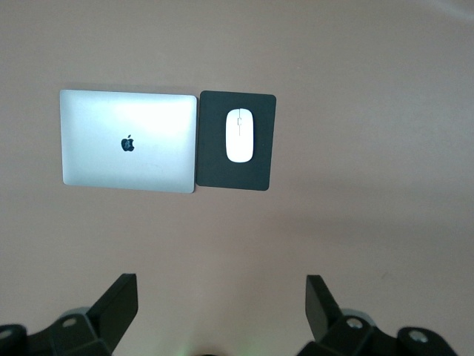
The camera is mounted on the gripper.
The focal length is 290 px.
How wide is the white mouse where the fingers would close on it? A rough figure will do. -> 6 centimeters.
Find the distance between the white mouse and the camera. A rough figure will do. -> 61 centimeters.
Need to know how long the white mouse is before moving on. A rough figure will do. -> 12 centimeters.
